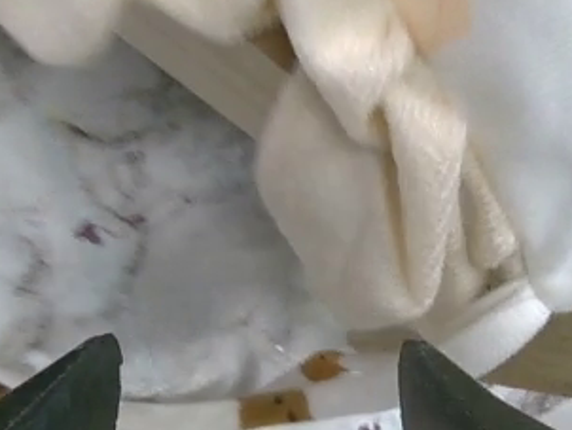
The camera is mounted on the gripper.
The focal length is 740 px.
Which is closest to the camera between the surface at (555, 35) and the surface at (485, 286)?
the surface at (555, 35)
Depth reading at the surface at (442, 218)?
0.142 m
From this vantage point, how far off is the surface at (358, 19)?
0.129 m
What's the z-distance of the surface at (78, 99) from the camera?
0.257 m
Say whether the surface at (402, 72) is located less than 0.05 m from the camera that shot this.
no
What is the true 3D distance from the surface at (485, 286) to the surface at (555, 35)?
0.058 m
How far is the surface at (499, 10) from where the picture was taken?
0.127 m
